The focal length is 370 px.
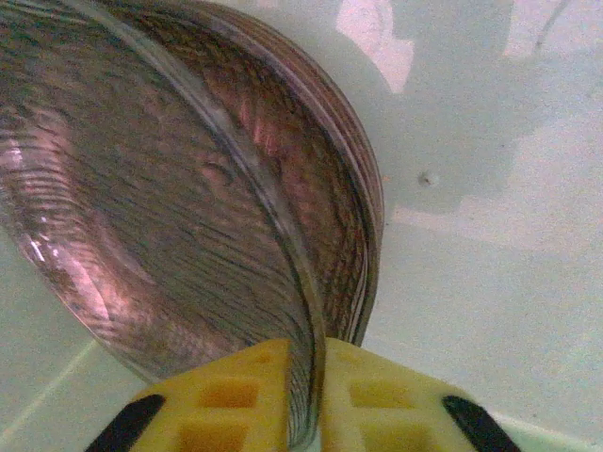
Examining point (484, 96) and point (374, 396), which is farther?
point (484, 96)

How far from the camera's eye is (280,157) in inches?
4.15

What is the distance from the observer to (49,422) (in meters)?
0.146

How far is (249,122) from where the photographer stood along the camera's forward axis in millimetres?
104

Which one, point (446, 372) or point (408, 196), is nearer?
point (408, 196)

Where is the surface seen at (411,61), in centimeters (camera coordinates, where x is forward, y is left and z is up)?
(10.5, -3.2, 4.7)

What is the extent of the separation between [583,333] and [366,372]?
101 mm

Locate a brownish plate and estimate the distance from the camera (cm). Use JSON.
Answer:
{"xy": [170, 208], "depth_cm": 12.5}

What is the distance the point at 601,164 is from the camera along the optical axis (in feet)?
0.334

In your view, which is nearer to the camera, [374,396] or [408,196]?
[374,396]

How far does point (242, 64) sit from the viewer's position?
0.316ft

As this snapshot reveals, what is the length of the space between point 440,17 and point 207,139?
72mm

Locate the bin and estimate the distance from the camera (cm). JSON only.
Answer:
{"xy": [480, 272], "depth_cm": 12.8}

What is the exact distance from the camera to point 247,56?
9.4 cm

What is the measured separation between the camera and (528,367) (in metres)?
0.140

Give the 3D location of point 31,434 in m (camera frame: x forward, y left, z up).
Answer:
(0.142, 0.104, -0.081)

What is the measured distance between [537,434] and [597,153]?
0.120 m

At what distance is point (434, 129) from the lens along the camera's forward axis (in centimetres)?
11.1

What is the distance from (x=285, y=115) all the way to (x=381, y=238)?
5.3 centimetres
